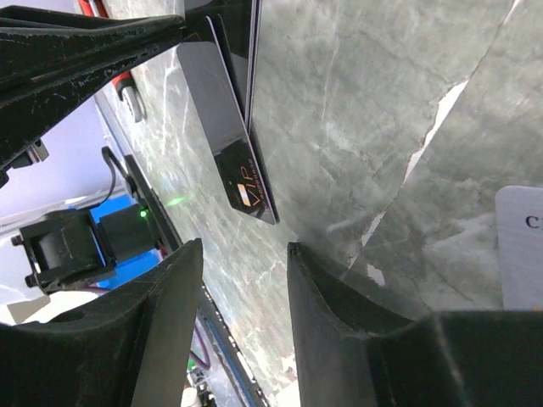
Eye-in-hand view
Q: Quick sanity check: the surface at <420, 363> more than 23 millimetres out from the camera?
A: yes
Q: Estimate depth: the surface at <209, 270>.
A: about 327 millimetres
Q: Please give distance of the surface at <209, 270> from the surface at <33, 249>.
A: about 202 millimetres
Q: What depth would a depth sensor at the camera report for the surface at <351, 133>?
A: about 97 millimetres
Q: How far into the scene is the surface at <33, 249>, counting from the camera?
A: about 376 millimetres
Q: What is the Euclidean distance between the surface at <462, 195> and the surface at <351, 133>?
A: about 32 millimetres
Q: Please report the distance between the lens and the surface at <252, 210>.
A: about 176 millimetres
